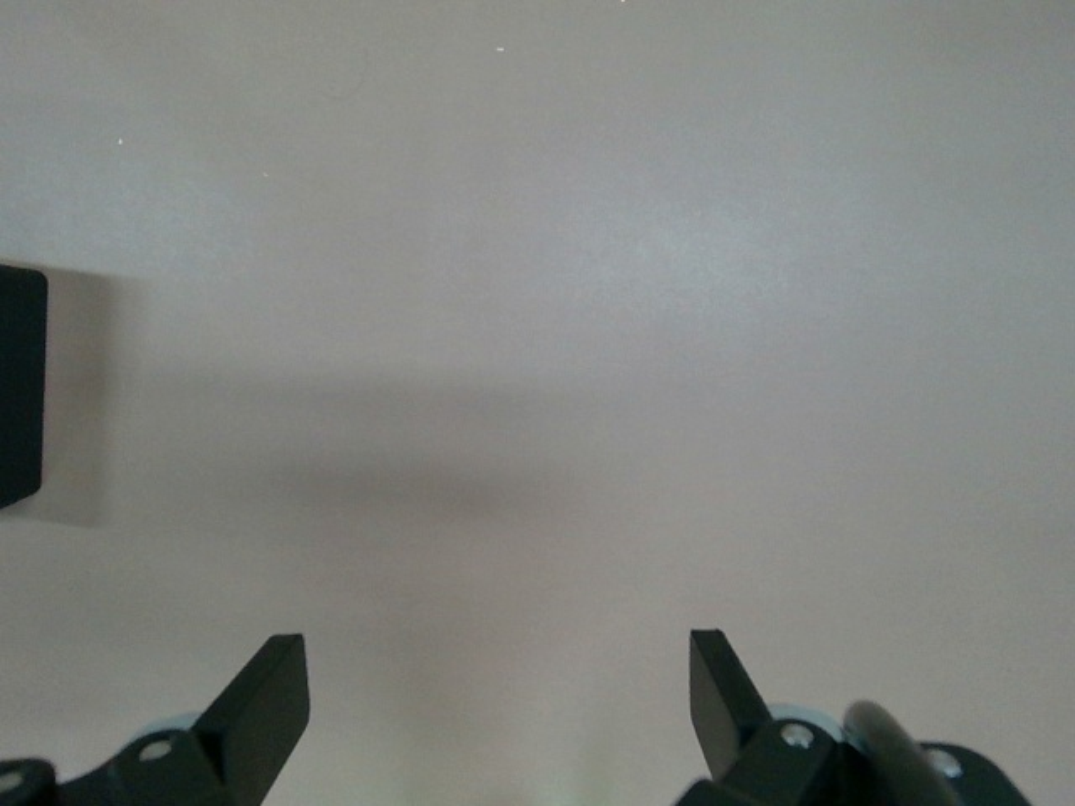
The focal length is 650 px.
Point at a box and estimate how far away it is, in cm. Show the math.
Position in the image: (19, 385)
Edges: (24, 267), (24, 497)
Span in pixels = 497 - 267 = 230 px
Physical span ≈ 22.2 cm
Depth = focal length × physical span / span in pixels = 650 × 22.2 / 230 = 62.7 cm
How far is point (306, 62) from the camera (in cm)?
58.3
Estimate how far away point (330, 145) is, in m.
0.59
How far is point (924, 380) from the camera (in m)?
0.59
